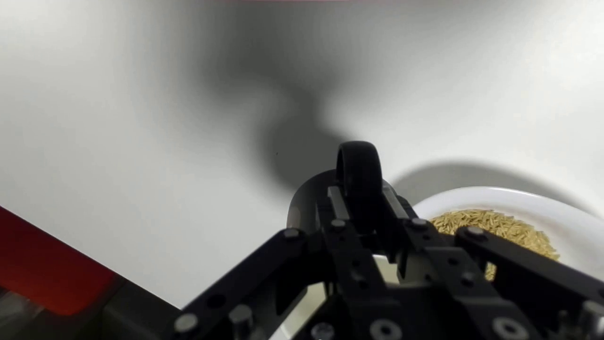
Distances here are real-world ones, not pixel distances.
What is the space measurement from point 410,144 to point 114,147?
0.33 meters

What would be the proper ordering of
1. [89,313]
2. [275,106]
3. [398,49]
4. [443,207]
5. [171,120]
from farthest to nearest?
[89,313]
[171,120]
[275,106]
[443,207]
[398,49]

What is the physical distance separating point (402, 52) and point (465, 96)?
6.0 centimetres

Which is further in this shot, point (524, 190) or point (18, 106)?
point (18, 106)

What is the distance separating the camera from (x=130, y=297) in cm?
139.0

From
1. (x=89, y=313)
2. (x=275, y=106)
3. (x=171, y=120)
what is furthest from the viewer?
(x=89, y=313)

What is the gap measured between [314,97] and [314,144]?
46mm

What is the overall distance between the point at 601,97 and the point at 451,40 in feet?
0.36

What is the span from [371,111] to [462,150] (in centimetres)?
8.3

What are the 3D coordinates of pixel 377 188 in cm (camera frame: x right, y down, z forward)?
(3.9, 0.9, 15.6)

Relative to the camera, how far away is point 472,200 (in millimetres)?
262

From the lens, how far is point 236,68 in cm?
29.3

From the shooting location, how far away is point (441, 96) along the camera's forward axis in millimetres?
256

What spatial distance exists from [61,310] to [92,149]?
15.13 inches

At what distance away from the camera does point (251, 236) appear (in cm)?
39.6

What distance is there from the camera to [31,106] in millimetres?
391

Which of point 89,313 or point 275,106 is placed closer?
point 275,106

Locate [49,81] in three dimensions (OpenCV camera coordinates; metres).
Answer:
(-0.279, -0.099, 0.364)

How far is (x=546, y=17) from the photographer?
214mm

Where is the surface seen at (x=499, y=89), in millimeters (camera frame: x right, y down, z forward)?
(151, -60, 242)

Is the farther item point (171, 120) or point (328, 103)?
point (171, 120)

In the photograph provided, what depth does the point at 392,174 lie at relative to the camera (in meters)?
0.30

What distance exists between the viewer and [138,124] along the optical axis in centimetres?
35.8
